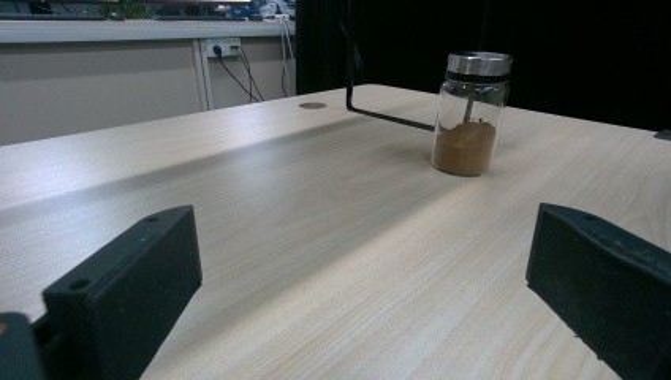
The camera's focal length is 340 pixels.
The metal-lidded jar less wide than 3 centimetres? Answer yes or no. no
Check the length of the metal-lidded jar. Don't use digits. eleven centimetres
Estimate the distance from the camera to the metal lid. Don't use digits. twenty-nine centimetres
